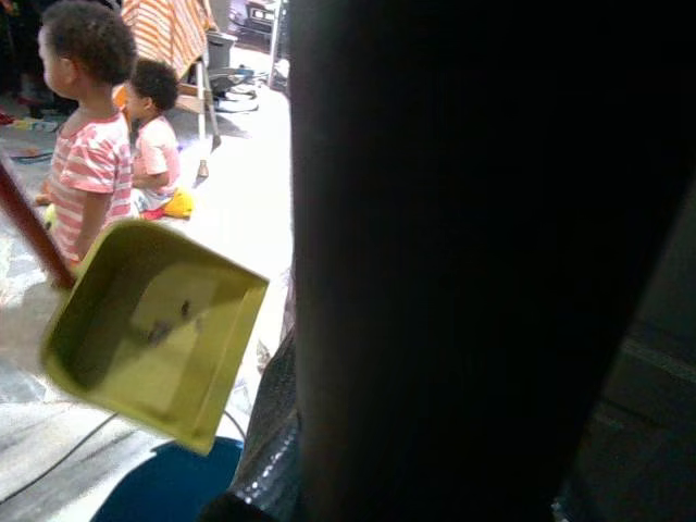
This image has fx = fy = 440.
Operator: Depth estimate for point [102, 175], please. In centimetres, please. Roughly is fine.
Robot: It's about 97 centimetres away.
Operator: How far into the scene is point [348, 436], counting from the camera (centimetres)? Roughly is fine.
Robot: 7 centimetres from the camera.
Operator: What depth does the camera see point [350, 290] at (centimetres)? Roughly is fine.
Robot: About 7 centimetres from the camera.
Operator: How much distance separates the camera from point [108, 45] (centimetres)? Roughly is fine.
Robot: 93 centimetres, roughly.
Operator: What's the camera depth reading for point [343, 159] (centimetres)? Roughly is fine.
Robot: 6 centimetres from the camera.
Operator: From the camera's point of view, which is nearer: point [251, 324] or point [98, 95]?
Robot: Point [251, 324], it seems.
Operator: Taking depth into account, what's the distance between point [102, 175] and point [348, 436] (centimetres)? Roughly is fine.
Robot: 107 centimetres
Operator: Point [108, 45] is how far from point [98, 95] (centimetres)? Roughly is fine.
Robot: Approximately 11 centimetres.
